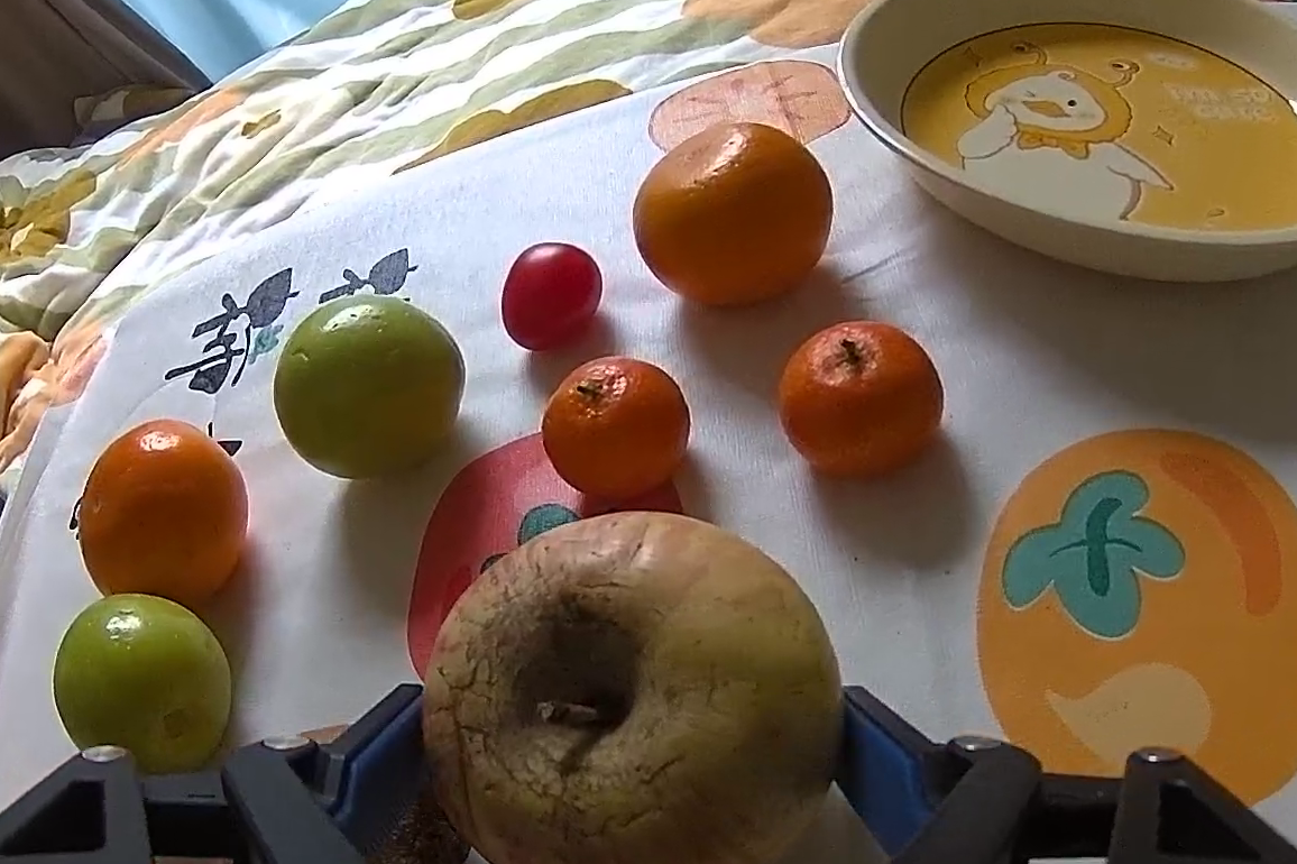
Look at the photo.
### How wide must the gripper open to fit around the tomato seen at (549,291)?
A) 30 millimeters
B) 64 millimeters
A

### Determine whether the tomato seen at (549,291) or the brownish apple seen at (629,711) is closer to the camera.
A) the tomato
B) the brownish apple
B

